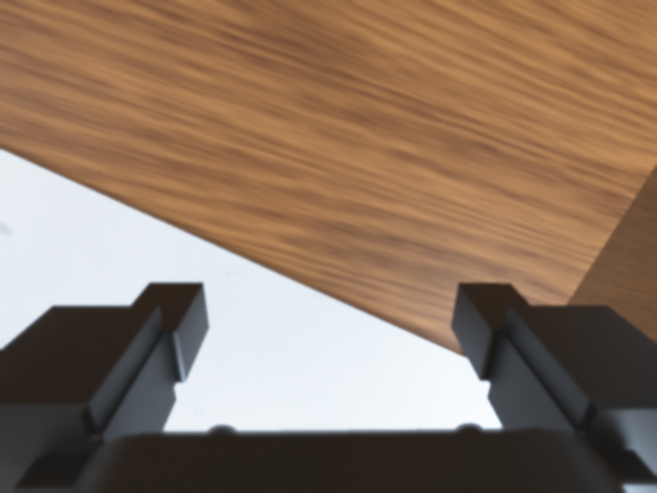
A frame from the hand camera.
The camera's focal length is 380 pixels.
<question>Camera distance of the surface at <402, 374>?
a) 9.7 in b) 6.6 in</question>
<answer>b</answer>
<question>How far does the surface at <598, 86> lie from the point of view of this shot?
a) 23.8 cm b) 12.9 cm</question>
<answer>b</answer>
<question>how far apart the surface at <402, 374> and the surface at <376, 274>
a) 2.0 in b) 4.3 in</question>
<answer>a</answer>
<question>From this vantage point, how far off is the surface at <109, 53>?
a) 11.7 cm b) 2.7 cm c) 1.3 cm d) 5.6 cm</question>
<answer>a</answer>
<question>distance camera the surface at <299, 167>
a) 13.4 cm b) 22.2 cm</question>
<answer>a</answer>
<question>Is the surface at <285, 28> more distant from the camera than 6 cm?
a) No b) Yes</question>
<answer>b</answer>
